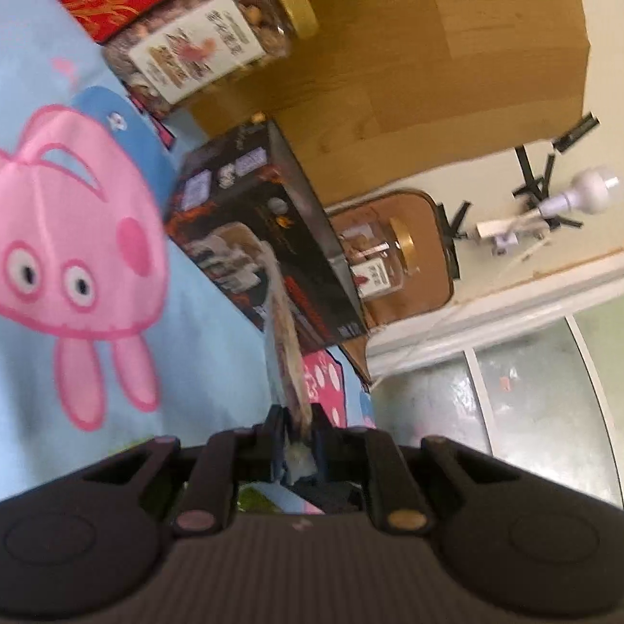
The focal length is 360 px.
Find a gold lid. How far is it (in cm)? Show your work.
Location: (405, 241)
Endpoints: (396, 218), (414, 272)
Size in the image = √((414 − 396)² + (272 − 218)²) = 57 px
Physical size ≈ 8.2 cm
Depth = focal length × physical size ÷ size in the image = 360 × 8.2 ÷ 57 = 51.8 cm
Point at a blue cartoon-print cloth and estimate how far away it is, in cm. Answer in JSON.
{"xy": [66, 336], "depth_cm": 12.2}
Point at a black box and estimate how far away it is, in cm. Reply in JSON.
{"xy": [243, 191], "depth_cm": 19.8}
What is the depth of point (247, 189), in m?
0.198
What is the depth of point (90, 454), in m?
0.115
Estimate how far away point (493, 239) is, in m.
0.549
